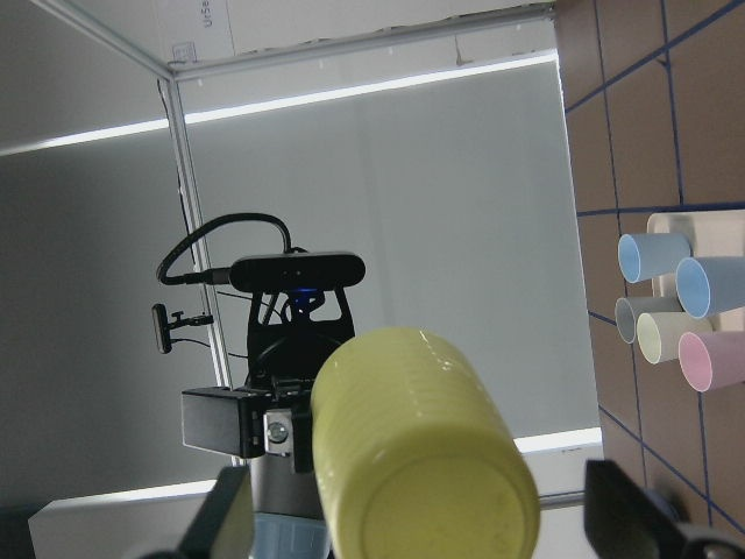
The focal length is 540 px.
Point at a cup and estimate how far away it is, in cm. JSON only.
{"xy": [647, 255], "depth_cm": 80.5}
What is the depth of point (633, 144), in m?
0.949
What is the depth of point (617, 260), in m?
1.092
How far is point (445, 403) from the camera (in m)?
0.156
